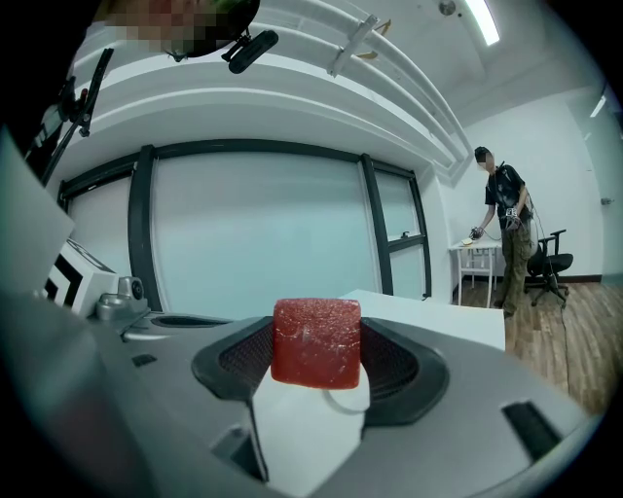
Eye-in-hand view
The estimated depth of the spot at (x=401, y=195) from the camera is 1.53 meters.
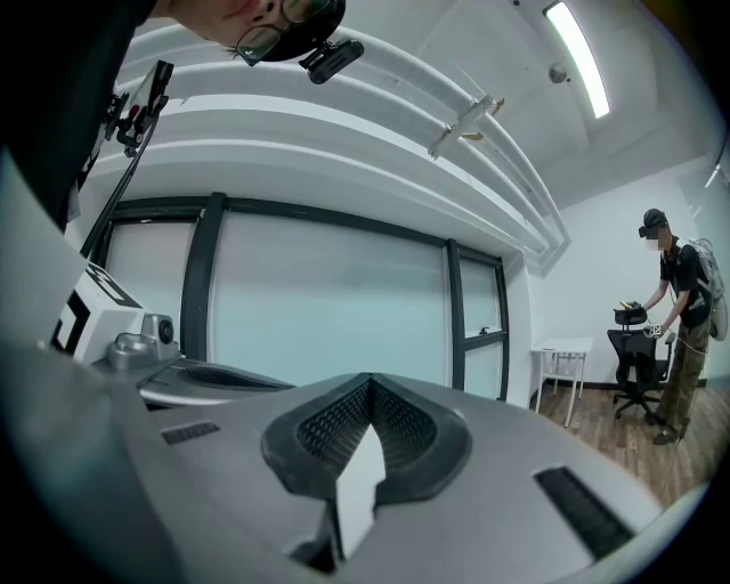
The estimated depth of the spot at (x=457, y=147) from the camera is 0.67 meters.
